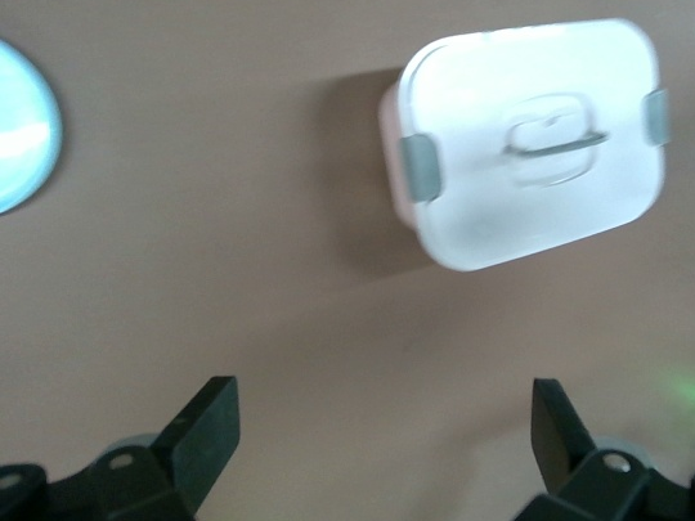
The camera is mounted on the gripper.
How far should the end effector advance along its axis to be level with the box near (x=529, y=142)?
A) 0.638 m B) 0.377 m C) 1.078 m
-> B) 0.377 m
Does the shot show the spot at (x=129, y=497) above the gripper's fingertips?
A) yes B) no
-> B) no
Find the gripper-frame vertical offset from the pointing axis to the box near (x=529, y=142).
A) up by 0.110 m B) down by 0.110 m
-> A) up by 0.110 m
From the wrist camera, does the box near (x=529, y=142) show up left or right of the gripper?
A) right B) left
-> A) right
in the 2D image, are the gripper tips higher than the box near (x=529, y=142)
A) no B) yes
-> A) no
